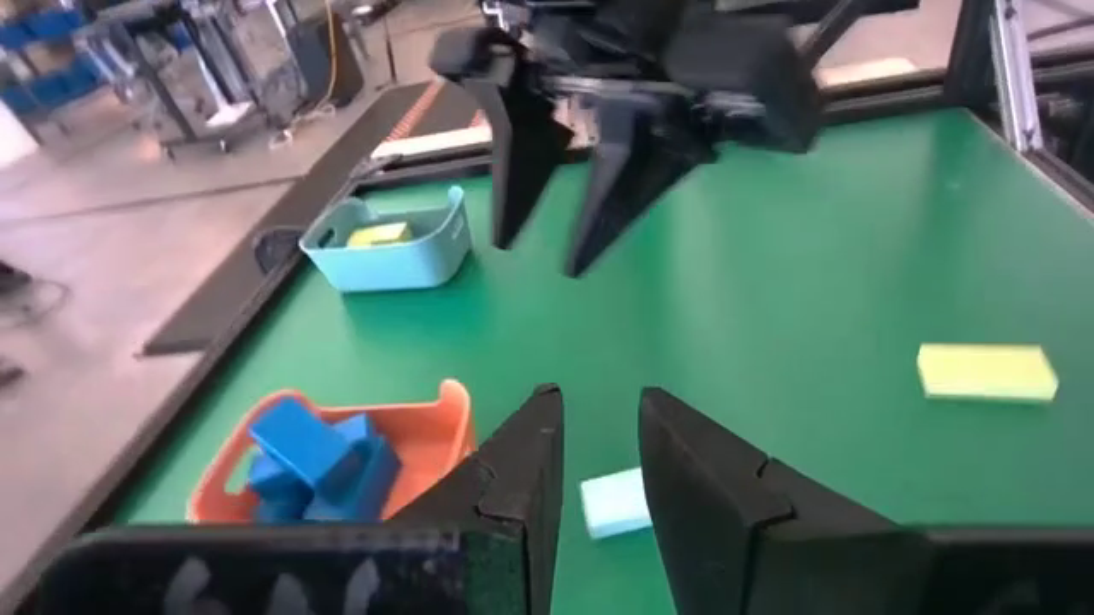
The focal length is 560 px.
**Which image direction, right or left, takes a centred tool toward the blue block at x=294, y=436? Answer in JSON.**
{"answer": "left"}

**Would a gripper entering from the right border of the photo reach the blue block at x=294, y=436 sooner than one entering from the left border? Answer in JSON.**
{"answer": "no"}

